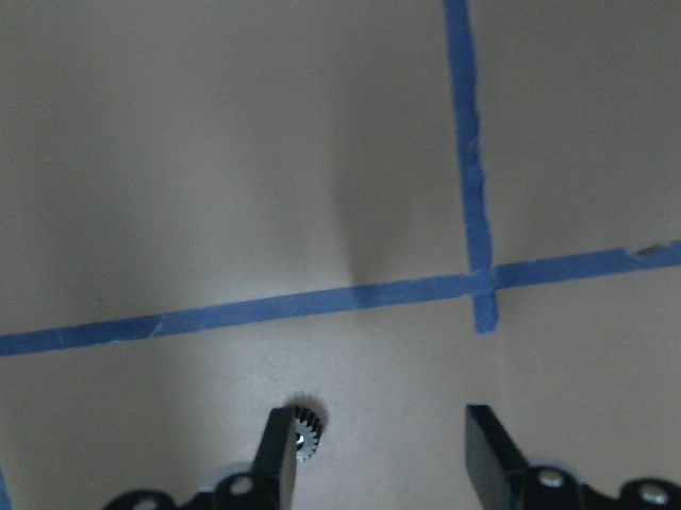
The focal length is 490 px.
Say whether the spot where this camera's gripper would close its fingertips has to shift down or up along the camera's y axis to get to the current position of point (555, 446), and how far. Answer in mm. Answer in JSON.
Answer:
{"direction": "down", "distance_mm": 24}

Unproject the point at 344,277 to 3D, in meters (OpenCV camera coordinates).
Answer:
(0.001, 0.009, 0.205)

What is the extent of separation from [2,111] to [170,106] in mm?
74

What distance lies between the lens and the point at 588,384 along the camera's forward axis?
0.666ft

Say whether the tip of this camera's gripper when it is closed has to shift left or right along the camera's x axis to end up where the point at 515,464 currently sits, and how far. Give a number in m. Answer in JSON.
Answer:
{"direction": "right", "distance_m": 0.029}

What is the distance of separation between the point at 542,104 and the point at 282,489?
0.159 m

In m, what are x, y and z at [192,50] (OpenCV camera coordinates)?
(-0.059, -0.081, 0.195)

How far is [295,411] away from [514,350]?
0.097 metres

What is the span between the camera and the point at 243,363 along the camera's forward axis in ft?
0.711

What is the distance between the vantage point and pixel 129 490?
0.769 ft

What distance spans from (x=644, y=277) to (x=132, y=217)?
209 millimetres

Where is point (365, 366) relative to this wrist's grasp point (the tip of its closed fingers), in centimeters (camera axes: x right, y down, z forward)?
(-0.2, -1.0, 5.1)

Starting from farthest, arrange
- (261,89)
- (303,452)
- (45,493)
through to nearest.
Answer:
(45,493), (303,452), (261,89)

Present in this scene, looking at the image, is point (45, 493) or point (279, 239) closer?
point (279, 239)

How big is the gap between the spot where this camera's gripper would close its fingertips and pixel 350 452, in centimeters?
6.7

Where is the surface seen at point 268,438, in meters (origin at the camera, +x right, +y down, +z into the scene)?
(-0.020, 0.050, 0.134)

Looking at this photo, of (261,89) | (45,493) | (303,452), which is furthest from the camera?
(45,493)

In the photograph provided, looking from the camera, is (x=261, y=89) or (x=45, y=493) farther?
(x=45, y=493)

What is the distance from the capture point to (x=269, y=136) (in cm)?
19.8

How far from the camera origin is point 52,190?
211mm

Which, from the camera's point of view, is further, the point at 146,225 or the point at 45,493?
the point at 45,493

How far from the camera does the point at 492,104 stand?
187 millimetres

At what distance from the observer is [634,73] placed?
0.592ft

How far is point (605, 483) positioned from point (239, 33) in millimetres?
239

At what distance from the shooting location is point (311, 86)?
19.3 cm

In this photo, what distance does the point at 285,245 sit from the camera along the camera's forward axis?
205mm

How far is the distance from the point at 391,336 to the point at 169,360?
99mm
